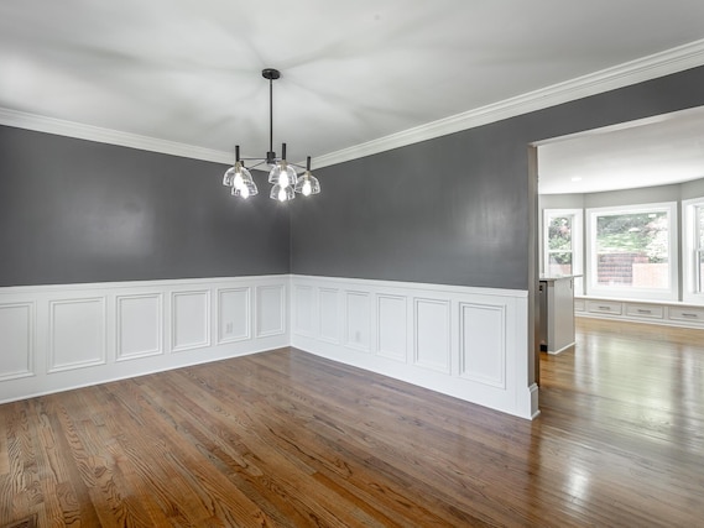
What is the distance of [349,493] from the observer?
82.7 inches

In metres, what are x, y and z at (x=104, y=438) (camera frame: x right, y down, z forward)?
(-1.77, 1.25, 2.75)

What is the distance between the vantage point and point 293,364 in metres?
4.55

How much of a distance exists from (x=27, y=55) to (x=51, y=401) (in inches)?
112

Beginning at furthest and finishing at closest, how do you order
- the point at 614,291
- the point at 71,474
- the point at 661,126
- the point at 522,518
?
the point at 614,291, the point at 661,126, the point at 71,474, the point at 522,518

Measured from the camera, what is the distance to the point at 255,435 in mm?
2765

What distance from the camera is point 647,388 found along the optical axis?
365 centimetres

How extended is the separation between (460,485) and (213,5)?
289 cm

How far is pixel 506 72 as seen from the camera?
2.63 meters

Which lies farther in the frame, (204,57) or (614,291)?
(614,291)

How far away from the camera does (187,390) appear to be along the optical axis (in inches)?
145

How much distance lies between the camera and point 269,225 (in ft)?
17.1

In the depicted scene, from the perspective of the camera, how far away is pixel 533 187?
314 centimetres

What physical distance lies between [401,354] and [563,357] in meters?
2.26

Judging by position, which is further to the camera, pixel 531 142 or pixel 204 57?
pixel 531 142

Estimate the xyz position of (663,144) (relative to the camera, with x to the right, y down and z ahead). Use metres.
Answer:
(3.51, -1.35, 4.27)

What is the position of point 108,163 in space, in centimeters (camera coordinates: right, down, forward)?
(-250, -103, 394)

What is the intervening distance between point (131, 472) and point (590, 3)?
143 inches

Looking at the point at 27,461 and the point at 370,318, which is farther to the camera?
the point at 370,318

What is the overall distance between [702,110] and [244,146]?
4010 mm

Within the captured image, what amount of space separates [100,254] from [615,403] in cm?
508

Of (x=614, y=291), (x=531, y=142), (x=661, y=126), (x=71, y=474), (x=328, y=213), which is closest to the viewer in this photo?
(x=71, y=474)

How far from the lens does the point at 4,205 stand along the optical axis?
11.2 feet
